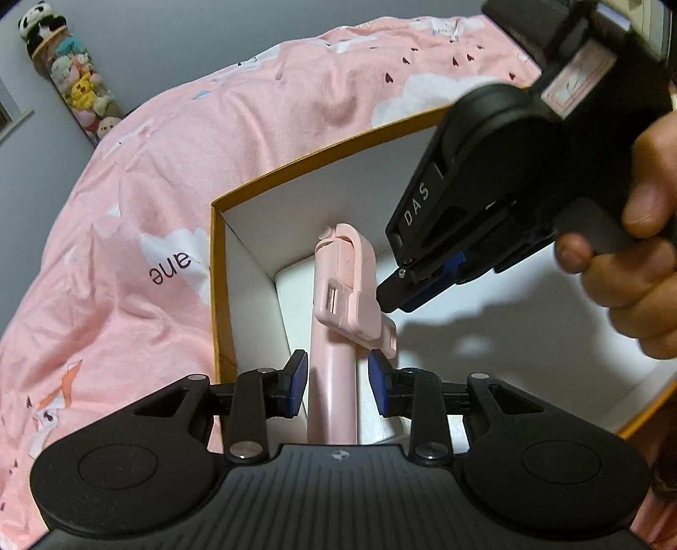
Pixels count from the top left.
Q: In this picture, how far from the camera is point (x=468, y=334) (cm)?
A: roughly 21.6 cm
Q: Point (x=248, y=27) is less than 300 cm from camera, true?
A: yes
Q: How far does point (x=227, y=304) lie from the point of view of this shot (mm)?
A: roughly 159 mm
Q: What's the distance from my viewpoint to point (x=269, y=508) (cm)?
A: roughly 4.5 cm
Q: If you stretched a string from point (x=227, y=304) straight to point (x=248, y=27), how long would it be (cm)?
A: roughly 185.4 cm
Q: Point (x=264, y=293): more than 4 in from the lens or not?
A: yes
